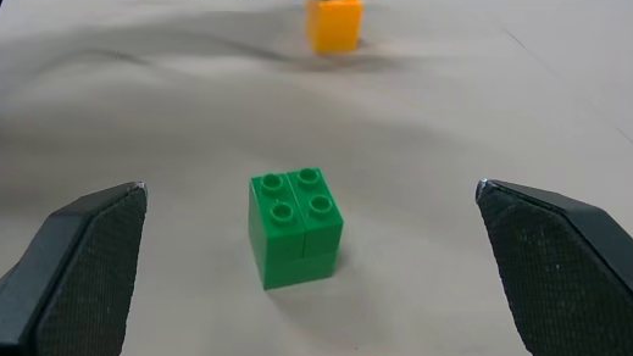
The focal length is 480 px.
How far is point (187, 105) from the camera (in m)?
0.279
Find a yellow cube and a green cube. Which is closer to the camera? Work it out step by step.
Yellow cube: at (334, 20), depth ~ 31.3 cm
Green cube: at (320, 213), depth ~ 18.0 cm
Depths: 18.0 < 31.3
Closer: green cube
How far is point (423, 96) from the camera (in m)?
0.294
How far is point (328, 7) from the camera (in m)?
0.306
